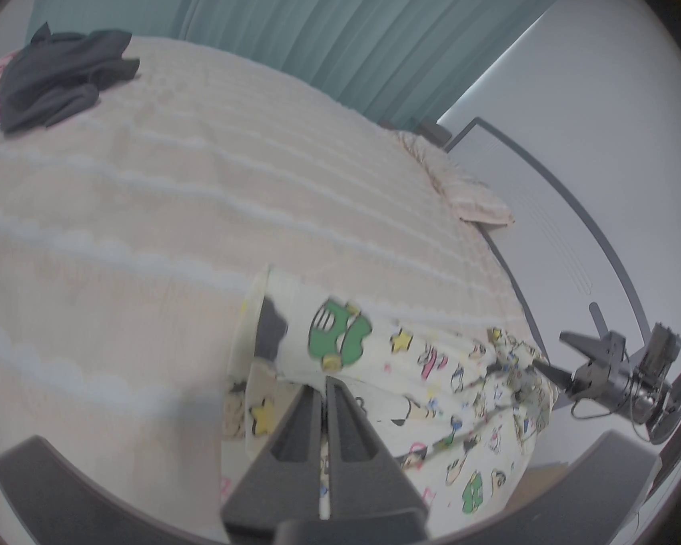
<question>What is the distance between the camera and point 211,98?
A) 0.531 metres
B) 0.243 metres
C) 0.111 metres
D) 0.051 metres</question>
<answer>B</answer>
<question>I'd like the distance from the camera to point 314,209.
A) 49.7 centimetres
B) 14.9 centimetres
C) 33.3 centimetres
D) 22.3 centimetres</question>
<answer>D</answer>
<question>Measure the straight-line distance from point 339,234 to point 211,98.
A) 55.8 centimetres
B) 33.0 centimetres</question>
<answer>B</answer>
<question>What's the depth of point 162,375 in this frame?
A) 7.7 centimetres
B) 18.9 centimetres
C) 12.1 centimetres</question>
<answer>A</answer>
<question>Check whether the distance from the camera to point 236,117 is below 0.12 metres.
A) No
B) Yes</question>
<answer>A</answer>
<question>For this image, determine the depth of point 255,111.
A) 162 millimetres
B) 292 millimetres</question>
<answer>B</answer>
